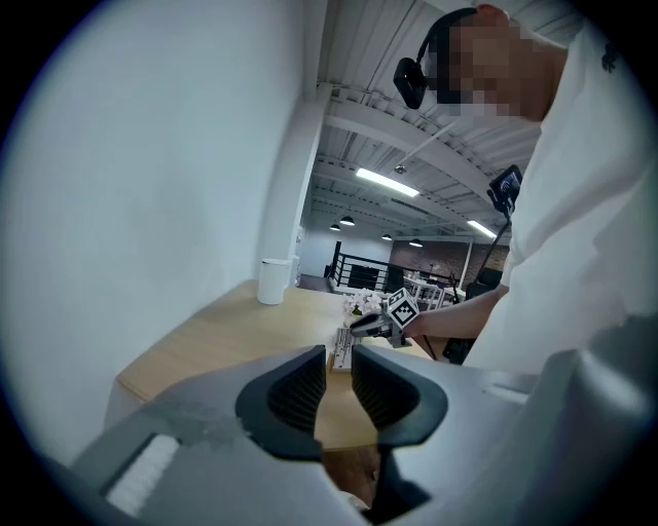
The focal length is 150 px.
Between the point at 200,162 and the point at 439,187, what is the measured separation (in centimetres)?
366.3

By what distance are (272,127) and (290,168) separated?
442 millimetres

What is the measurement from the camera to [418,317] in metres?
0.396

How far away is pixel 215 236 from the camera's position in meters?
0.573

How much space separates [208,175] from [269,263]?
1.512 feet

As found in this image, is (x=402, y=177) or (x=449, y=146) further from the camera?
(x=402, y=177)

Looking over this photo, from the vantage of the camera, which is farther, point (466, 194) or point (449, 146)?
point (466, 194)

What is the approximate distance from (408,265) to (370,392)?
16.184 feet

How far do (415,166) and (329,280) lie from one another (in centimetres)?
356.3

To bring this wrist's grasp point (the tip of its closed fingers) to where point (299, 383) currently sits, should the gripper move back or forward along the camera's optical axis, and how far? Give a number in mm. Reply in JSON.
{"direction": "back", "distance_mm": 36}

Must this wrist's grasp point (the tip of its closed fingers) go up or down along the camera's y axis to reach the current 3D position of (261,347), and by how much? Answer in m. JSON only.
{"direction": "down", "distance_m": 0.214}

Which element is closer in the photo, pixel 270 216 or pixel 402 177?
pixel 270 216

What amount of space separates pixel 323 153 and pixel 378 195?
1.875 meters

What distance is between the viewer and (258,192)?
36.97 inches

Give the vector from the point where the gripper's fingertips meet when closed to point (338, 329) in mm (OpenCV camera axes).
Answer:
(16, 143, 340)

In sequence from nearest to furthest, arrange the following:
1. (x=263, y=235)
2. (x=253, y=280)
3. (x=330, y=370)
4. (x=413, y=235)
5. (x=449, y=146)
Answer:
1. (x=330, y=370)
2. (x=253, y=280)
3. (x=263, y=235)
4. (x=449, y=146)
5. (x=413, y=235)

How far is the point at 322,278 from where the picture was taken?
4829 millimetres

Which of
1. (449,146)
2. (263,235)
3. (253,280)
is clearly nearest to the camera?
(253,280)

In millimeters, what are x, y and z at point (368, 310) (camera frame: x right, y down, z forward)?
(160, 198, 638)

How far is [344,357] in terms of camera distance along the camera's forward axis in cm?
42.0

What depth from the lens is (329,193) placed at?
4282 mm

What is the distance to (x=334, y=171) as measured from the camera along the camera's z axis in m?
3.231

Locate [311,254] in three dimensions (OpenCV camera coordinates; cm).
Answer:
(-58.8, -30.4, 453.4)

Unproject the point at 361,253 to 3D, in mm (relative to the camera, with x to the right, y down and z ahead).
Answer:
(911, -340, 4585)

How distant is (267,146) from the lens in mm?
851

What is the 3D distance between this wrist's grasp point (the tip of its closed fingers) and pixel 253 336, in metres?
0.505

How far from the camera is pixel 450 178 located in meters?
2.172
